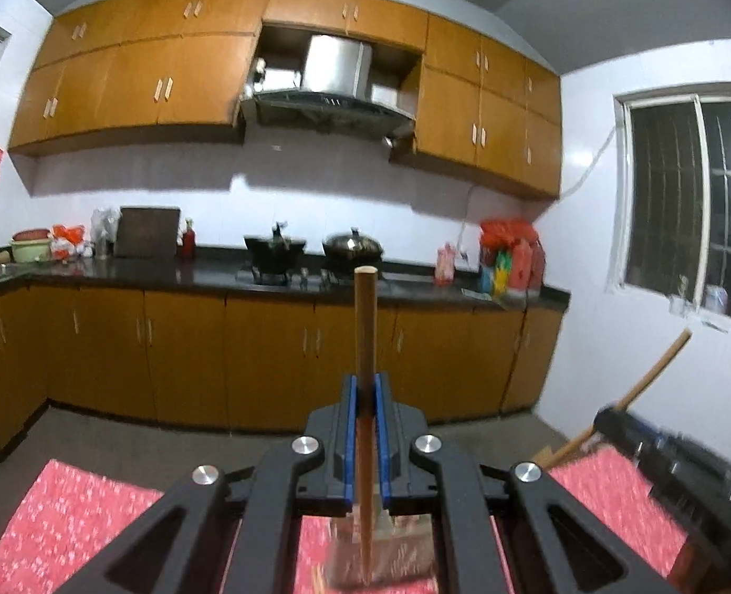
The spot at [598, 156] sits 1508 mm from the camera.
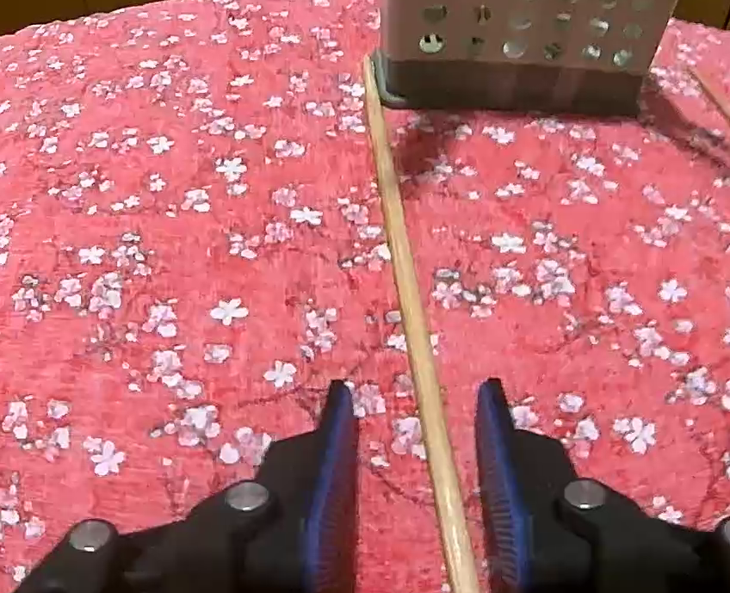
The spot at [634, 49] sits 200 mm from the camera.
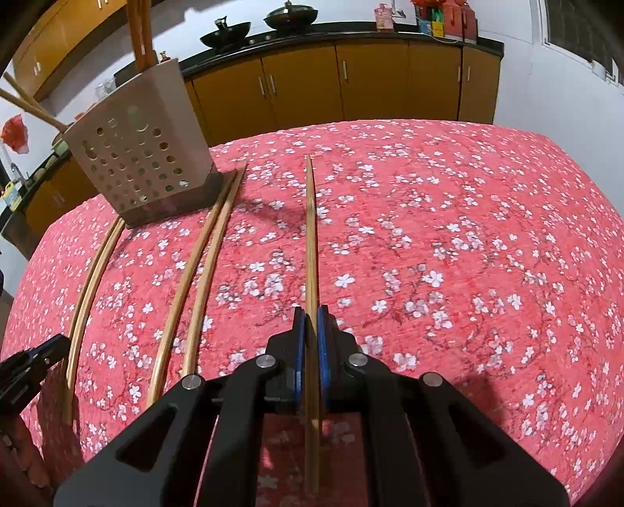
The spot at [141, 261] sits 186 mm from the camera.
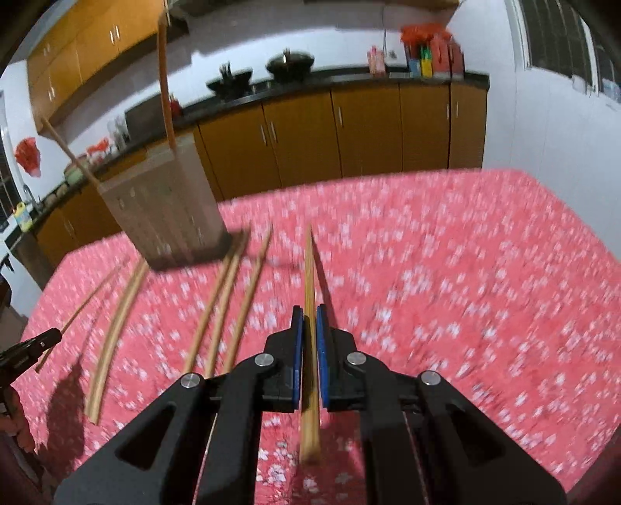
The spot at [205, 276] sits 271 mm from the camera.
